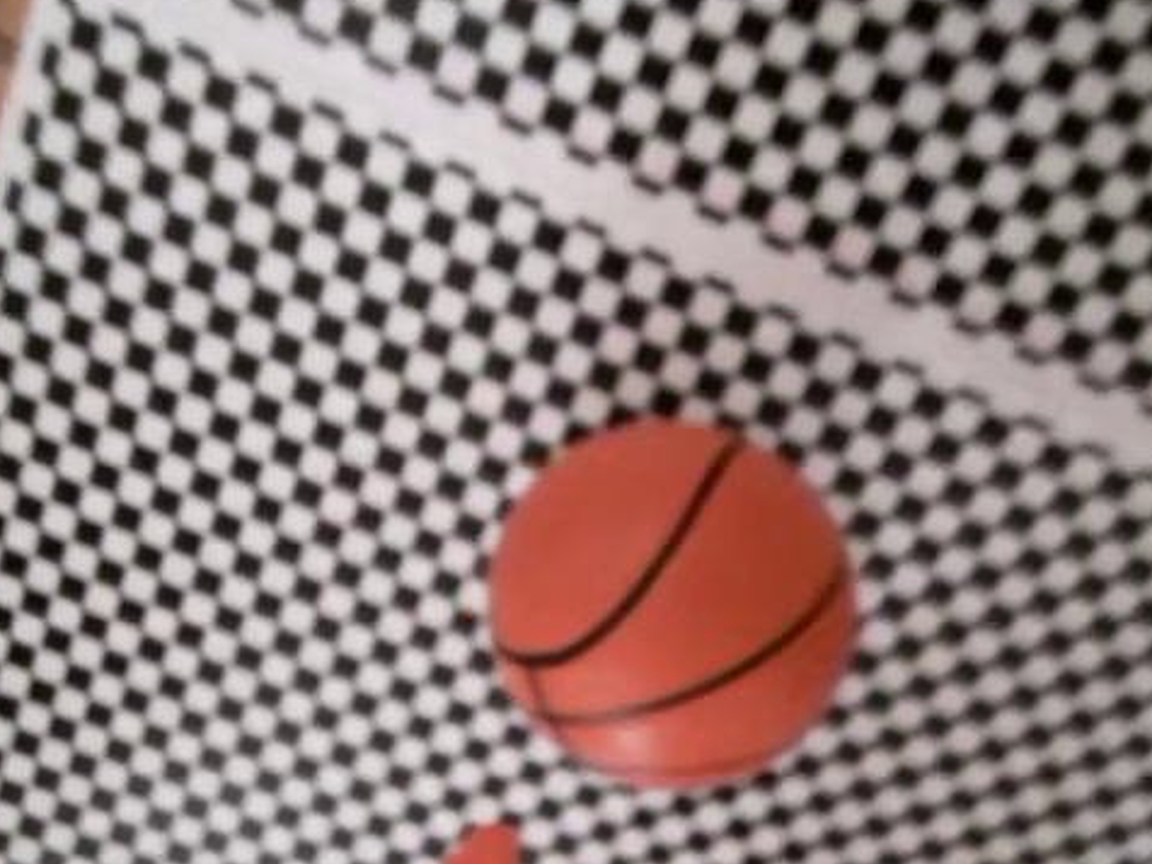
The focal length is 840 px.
the basketball at <671, 603> width (real): 5.5 cm.
camera depth of the basketball at <671, 603>: 11.4 cm.
